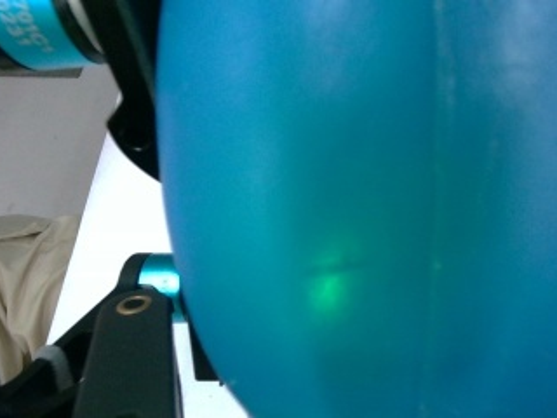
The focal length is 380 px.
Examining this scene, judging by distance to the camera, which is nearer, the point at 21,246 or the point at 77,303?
the point at 77,303

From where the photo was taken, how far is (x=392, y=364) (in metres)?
0.039

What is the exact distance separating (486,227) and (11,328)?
434mm

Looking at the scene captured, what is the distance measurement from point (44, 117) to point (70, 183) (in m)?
0.288

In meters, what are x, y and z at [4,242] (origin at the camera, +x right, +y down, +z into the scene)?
(-0.262, 0.033, 0.379)

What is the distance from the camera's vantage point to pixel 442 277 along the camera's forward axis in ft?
0.119

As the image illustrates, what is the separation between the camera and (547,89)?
0.111 ft

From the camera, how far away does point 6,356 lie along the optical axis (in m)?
0.360

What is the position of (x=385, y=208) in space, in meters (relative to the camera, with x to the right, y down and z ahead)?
(0.010, 0.000, 0.034)

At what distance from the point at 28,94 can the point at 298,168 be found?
151.1 centimetres

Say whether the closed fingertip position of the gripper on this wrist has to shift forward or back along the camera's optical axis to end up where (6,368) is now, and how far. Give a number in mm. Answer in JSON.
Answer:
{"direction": "forward", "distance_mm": 246}

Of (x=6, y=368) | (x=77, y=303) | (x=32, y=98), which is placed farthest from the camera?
(x=32, y=98)

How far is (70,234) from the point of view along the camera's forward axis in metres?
0.403

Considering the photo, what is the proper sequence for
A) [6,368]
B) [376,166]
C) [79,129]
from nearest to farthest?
[376,166] < [6,368] < [79,129]

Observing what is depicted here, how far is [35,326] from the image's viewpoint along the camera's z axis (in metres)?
0.363

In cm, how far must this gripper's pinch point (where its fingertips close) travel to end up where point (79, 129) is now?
125.1

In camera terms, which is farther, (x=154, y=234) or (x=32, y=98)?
(x=32, y=98)

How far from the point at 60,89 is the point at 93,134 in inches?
9.77

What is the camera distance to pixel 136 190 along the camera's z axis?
0.920 feet

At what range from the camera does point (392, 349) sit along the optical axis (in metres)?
0.038

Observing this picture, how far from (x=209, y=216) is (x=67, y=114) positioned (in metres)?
1.368

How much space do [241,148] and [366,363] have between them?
0.025 m

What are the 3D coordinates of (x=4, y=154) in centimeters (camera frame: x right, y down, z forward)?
(-80.3, -16.1, 116.0)

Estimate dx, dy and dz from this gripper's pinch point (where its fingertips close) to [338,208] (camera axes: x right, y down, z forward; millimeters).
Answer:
(-11, -7, -77)

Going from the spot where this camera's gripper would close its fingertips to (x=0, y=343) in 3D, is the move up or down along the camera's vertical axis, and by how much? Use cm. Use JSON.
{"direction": "down", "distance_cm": 11.6}

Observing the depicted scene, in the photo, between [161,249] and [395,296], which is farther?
[161,249]

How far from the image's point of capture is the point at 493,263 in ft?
0.117
